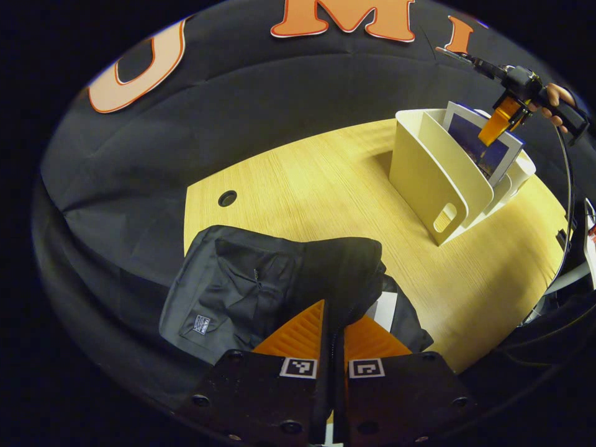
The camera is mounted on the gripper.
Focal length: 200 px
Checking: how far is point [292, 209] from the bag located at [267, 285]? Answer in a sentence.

From point [292, 209] to the bag located at [267, 285] it is 20.5cm.

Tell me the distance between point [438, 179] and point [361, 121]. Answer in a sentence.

The actual distance between point [438, 179] and point [361, 121] is close to 41.1cm.

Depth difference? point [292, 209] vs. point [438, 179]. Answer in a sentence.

Relative to the camera, point [292, 209] is deeper than point [438, 179] by 19.1cm.

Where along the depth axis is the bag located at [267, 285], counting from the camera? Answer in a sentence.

Relative to the camera, the bag located at [267, 285] sits at a depth of 31.1cm.

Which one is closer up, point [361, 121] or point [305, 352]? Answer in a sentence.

Of point [361, 121] and point [305, 352], the one in front from the camera's view is point [305, 352].

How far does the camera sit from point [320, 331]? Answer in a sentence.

Point [320, 331] lies at roughly 10.0cm from the camera.

